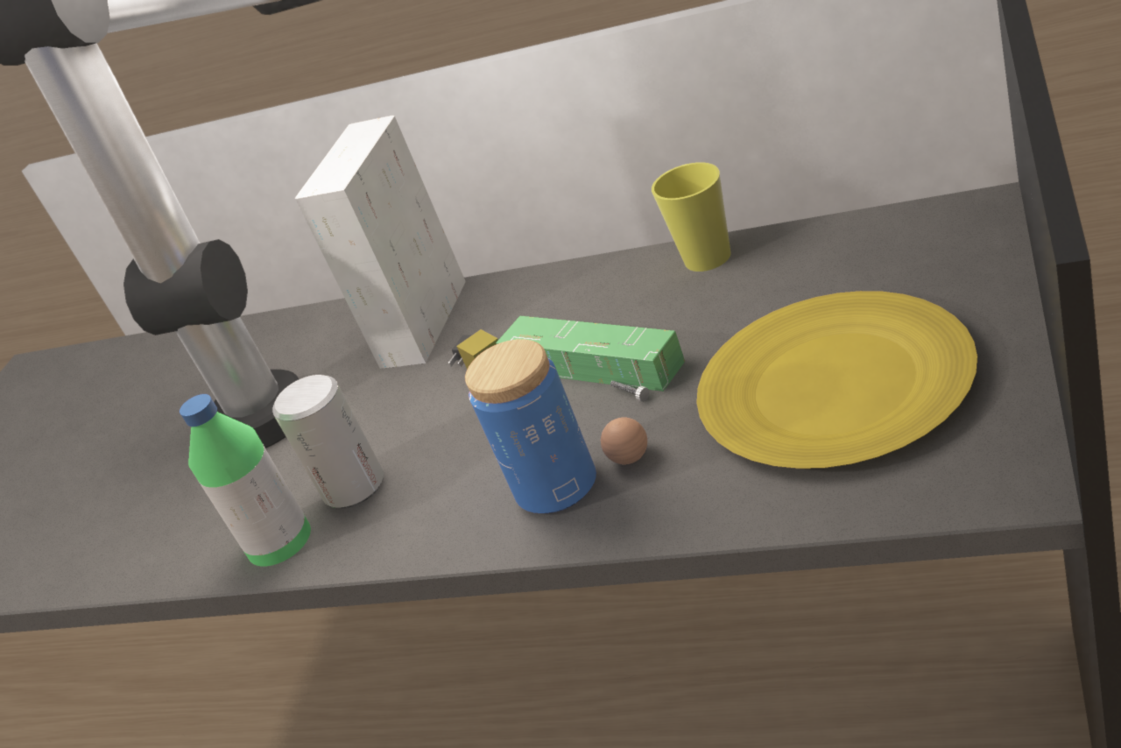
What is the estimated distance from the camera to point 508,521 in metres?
1.137

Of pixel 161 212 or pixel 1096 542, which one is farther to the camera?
pixel 161 212

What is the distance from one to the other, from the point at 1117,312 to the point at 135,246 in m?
1.696

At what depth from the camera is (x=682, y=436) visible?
1.155 metres

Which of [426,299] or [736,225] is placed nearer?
[426,299]

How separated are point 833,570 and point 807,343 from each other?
0.829 m

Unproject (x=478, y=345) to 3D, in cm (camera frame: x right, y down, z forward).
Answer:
(-8.7, -3.0, 132.7)

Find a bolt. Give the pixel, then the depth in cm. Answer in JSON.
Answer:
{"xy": [638, 391], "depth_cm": 120.8}

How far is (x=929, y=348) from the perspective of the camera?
112.9cm

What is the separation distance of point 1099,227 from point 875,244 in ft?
4.342

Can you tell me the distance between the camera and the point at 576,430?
110.6cm

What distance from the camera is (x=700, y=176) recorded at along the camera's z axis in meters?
1.359

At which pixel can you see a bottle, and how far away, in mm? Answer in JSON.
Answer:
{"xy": [243, 484], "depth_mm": 1142}

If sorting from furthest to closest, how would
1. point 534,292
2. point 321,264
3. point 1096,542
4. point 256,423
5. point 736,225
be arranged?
point 321,264 → point 736,225 → point 534,292 → point 256,423 → point 1096,542

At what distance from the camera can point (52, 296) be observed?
12.302 ft

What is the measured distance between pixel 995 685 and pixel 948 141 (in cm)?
72.8

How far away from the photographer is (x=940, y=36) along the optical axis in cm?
145.6

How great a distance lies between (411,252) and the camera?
54.74 inches

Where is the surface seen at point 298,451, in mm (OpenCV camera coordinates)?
(-250, 74, 1193)
